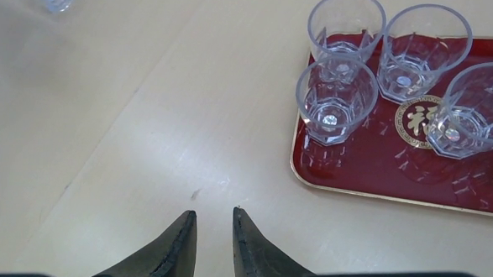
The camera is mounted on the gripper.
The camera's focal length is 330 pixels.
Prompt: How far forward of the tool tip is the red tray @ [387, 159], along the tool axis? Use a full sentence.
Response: Along where the gripper points, the separation between its tips and the red tray @ [387, 159] is 5.0in.

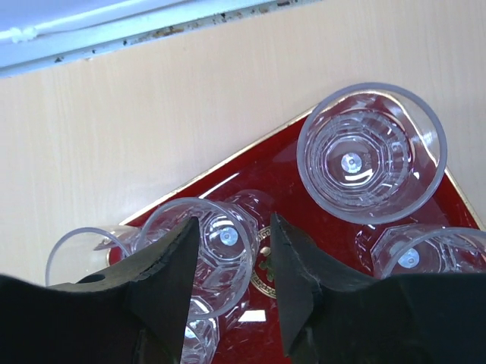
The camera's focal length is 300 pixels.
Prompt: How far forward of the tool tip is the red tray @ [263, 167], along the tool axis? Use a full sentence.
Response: Along where the gripper points, the separation between its tips and the red tray @ [263, 167] is 2.6in.

